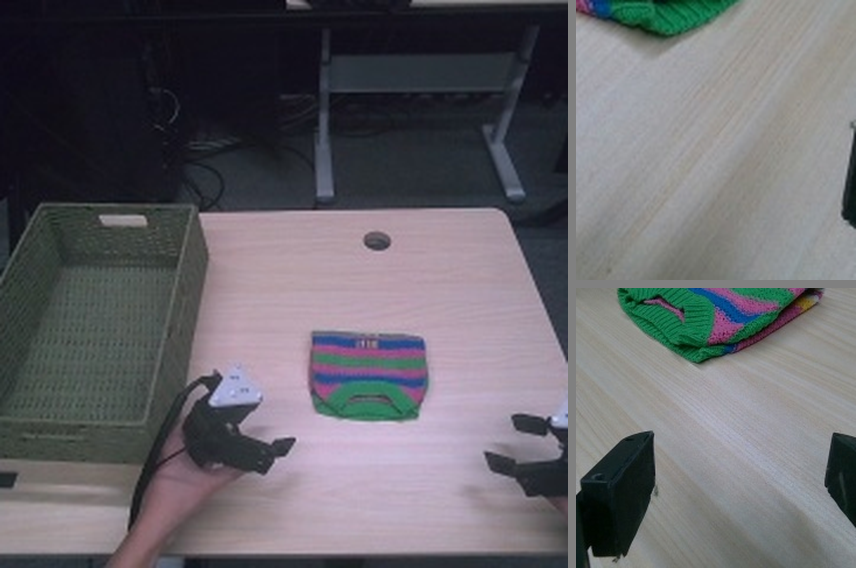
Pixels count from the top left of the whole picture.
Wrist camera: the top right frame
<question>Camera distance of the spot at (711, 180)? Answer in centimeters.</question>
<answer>The camera is 14.7 centimeters from the spot at (711, 180).</answer>
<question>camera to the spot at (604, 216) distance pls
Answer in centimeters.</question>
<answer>Maybe 13.4 centimeters.</answer>
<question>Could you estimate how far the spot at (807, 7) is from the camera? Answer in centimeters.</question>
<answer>Roughly 19.0 centimeters from the viewpoint.</answer>
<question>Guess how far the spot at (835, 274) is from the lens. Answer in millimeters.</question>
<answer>It's about 142 millimeters away.</answer>
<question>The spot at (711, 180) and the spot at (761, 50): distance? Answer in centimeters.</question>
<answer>~5.7 centimeters</answer>
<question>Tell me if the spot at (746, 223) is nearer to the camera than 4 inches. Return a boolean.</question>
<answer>False</answer>
